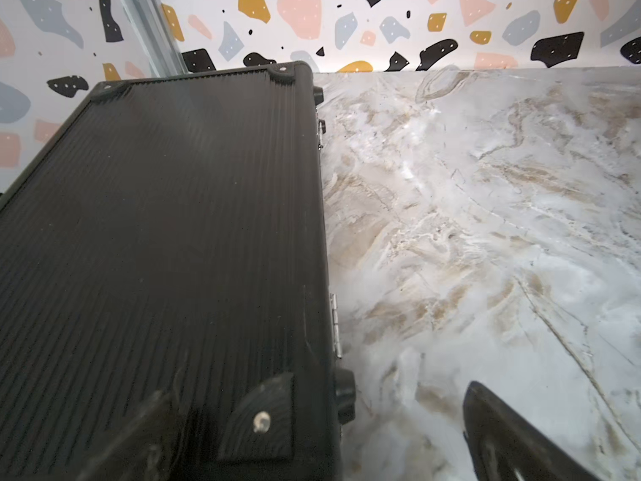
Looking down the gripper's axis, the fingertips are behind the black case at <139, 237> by 71 mm.
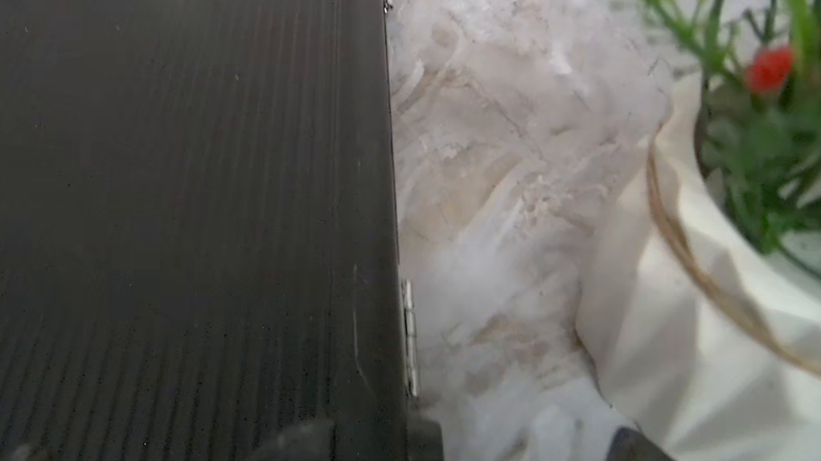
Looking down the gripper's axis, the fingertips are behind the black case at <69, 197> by 77 mm.
